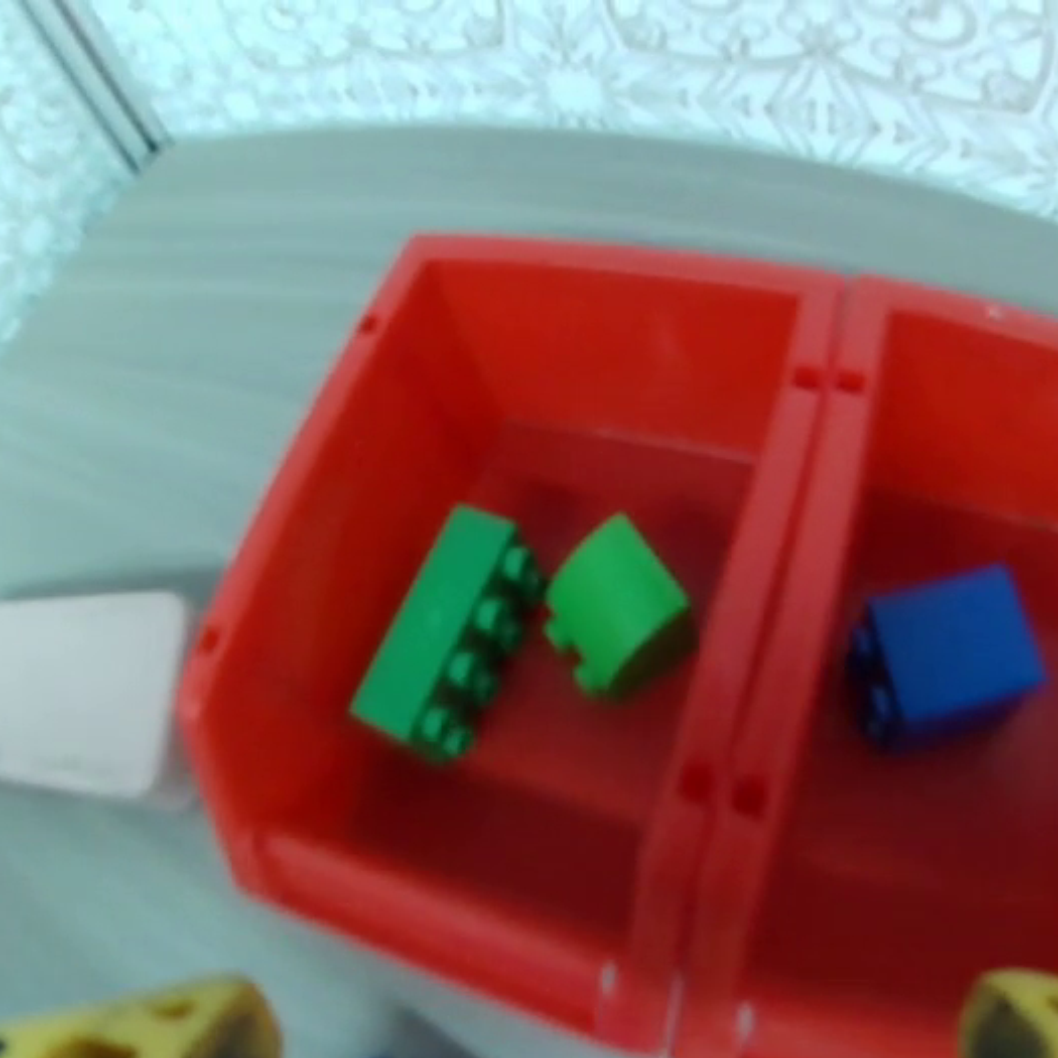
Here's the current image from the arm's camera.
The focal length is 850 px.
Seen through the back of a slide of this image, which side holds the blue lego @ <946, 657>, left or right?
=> left
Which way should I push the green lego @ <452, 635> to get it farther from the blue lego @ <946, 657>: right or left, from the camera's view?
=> left
